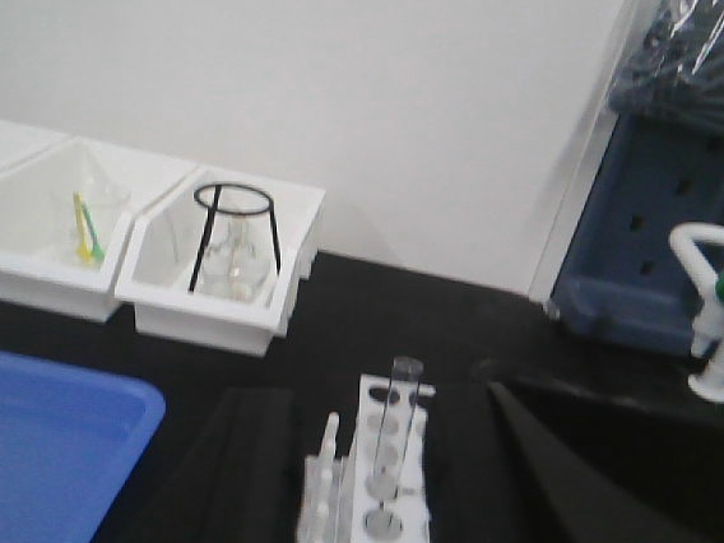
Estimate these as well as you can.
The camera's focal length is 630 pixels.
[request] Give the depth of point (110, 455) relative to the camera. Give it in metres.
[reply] 0.489
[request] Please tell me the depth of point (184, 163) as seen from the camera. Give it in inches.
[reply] 30.6
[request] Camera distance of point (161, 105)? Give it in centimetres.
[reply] 80.6
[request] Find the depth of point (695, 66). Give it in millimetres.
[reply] 626
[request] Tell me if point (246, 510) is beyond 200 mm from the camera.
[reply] No.
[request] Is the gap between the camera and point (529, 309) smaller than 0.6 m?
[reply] No.
